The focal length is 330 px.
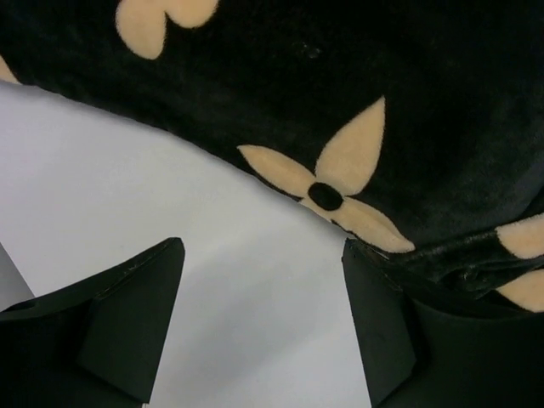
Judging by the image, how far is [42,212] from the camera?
39.0 centimetres

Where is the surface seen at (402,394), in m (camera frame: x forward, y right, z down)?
(0.084, 0.033, 0.047)

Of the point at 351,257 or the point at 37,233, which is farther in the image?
the point at 37,233

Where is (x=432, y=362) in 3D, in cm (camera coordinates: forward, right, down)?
(6.6, 3.2, 3.1)

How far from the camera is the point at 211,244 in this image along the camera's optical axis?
0.347 metres

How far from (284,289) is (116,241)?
7.54 inches

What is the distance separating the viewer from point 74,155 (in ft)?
1.242

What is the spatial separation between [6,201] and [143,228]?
0.194 meters

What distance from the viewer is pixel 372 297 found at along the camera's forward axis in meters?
0.106

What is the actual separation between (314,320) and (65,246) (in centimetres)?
29.5

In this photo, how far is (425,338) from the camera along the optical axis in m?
0.069

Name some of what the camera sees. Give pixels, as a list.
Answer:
- pillowcase (357, 94)

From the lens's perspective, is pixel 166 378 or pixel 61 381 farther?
pixel 166 378

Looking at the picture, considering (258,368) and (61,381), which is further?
(258,368)

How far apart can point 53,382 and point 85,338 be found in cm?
1.0

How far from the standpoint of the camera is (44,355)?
0.063 meters

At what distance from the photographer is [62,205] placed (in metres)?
0.385

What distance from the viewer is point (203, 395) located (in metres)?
0.355
